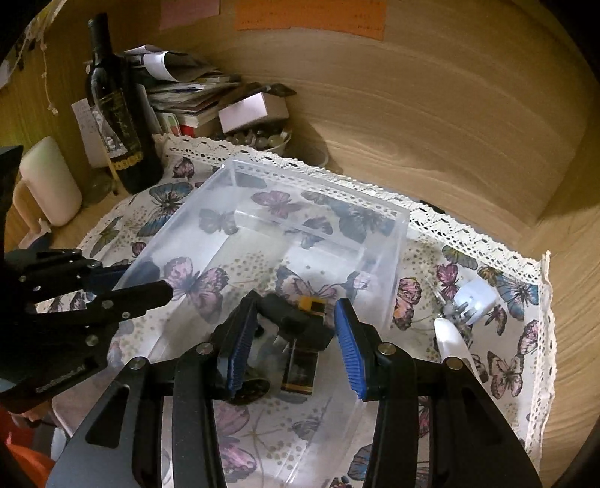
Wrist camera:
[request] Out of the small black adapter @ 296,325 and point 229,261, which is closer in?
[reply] The small black adapter @ 296,325 is nearer.
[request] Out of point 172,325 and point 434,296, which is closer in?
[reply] Point 172,325 is nearer.
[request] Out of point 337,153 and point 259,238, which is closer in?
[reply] Point 259,238 is nearer.
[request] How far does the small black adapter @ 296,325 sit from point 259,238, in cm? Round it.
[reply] Just about 10 centimetres.
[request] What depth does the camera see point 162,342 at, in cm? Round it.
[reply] Approximately 16 centimetres.
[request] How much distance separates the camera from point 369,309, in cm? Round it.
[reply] Roughly 20 centimetres.
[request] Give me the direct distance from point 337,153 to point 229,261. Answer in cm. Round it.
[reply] My estimate is 23 centimetres.
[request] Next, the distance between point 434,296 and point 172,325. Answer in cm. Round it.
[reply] Around 25 centimetres.
